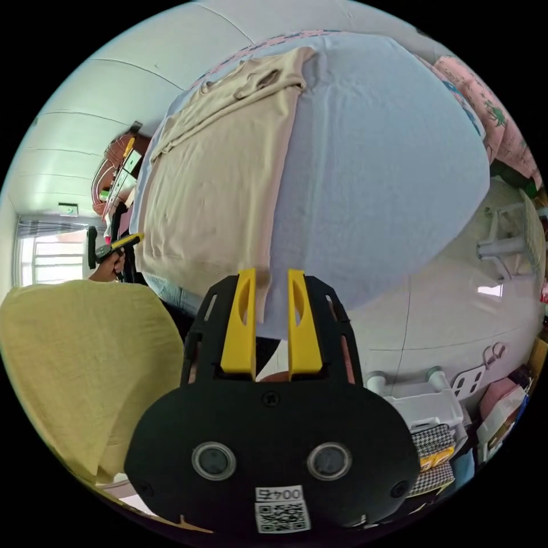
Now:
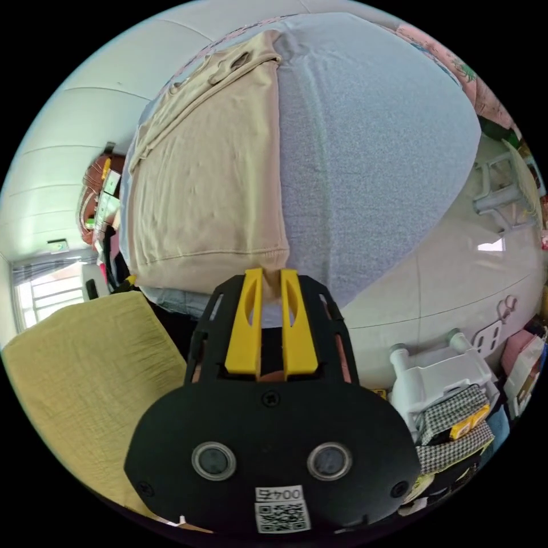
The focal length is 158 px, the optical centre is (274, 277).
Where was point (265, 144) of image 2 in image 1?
[266, 181]
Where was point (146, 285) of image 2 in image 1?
[148, 272]
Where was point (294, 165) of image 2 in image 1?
[288, 205]
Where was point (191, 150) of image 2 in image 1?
[207, 163]
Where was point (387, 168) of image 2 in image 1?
[368, 222]
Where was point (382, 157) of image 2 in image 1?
[367, 210]
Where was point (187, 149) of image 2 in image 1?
[204, 161]
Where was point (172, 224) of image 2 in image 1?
[180, 227]
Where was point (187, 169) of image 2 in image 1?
[201, 181]
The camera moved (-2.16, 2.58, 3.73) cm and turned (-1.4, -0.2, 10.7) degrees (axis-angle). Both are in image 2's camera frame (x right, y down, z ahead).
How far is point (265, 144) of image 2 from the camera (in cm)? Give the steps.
Match in image 1: (266, 181)
Lens distortion: too large to triangulate
Depth by eye ~ 14.3 cm
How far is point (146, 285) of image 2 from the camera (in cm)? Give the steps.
Match in image 1: (148, 272)
Lens distortion: too large to triangulate
Depth by eye ~ 32.6 cm
